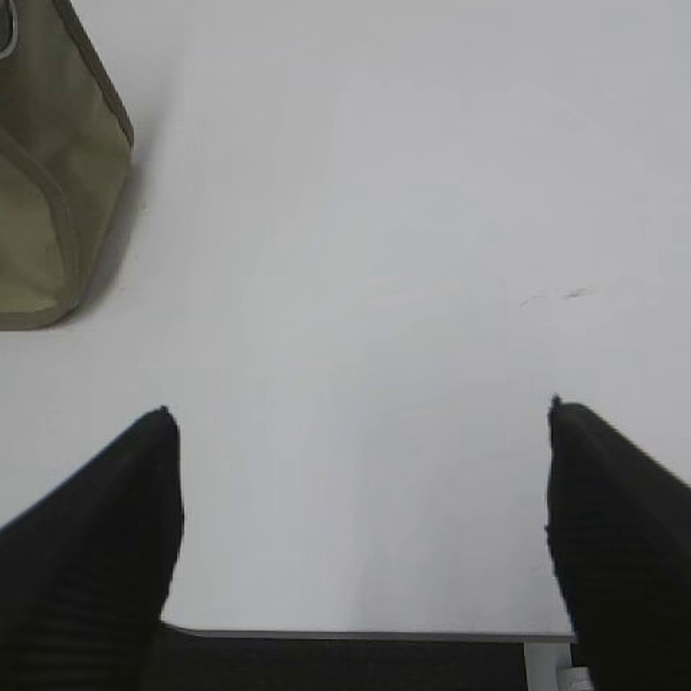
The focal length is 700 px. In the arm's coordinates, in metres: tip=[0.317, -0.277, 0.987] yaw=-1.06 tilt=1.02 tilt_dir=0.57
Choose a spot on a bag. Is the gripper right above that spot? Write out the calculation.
Bag: at (20, 128)
Going straight down, the gripper lands at: (401, 658)
Gap right in the image ≈ -0.176 m
Gap up in the image ≈ 0.229 m
Image right, in the arm's axes = (cos(yaw), sin(yaw)) = (cos(-1.06), sin(-1.06)) = (0.489, -0.872)
Image up, in the arm's axes = (-sin(yaw), cos(yaw)) = (0.872, 0.489)
Move = gap right × image right + gap up × image up = -0.176 × (0.489, -0.872) + 0.229 × (0.872, 0.489) = (0.114, 0.265) m
New position = tip + move = (0.317, -0.277) + (0.114, 0.265) = (0.431, -0.012) m
Distance to move = √(0.114² + 0.265²) = 0.288 m
Lined up (within 0.02 m)? 0.288 ≥ 0.02, so no
